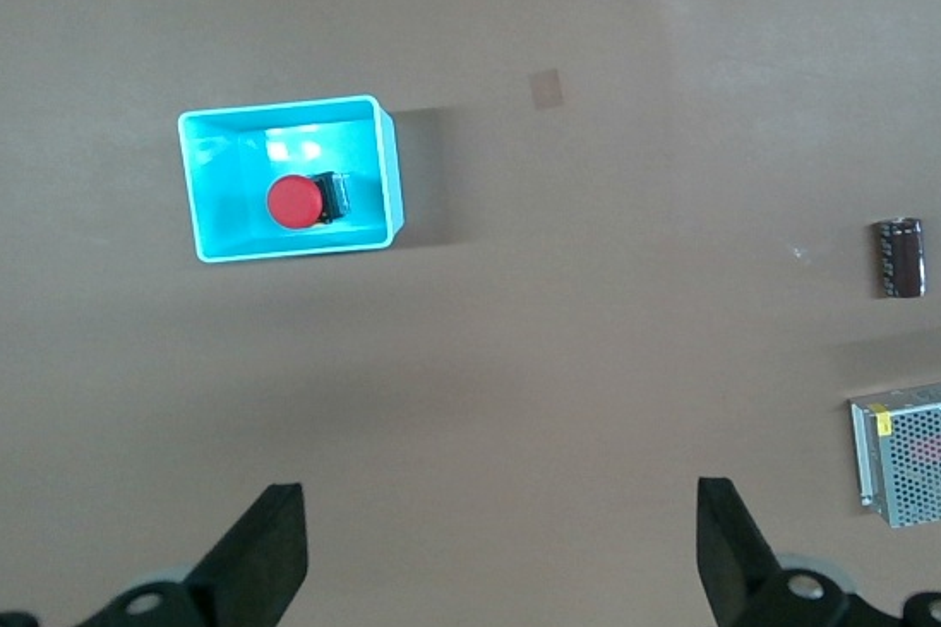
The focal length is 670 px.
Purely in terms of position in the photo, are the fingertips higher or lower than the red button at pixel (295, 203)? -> lower
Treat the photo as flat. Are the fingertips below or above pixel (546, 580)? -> above
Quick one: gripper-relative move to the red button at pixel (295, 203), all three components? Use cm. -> left 16.6, up 6.5 and forward 30.7
